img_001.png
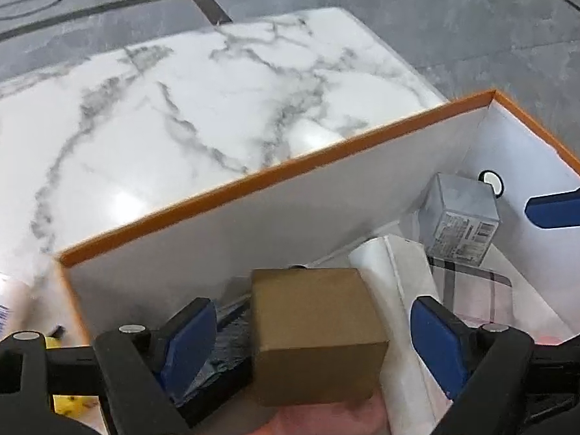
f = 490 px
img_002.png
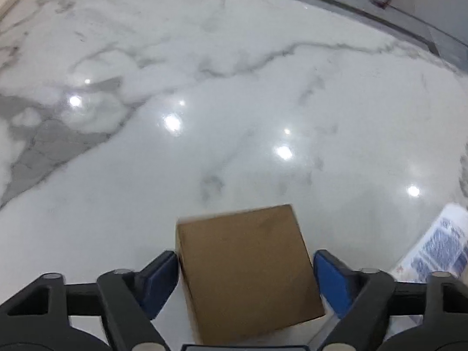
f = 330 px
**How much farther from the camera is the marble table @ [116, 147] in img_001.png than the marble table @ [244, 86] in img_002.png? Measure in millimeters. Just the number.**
135

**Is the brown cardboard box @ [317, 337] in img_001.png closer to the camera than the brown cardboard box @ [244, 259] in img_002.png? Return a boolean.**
false

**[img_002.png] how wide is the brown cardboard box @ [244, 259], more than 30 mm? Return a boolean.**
true

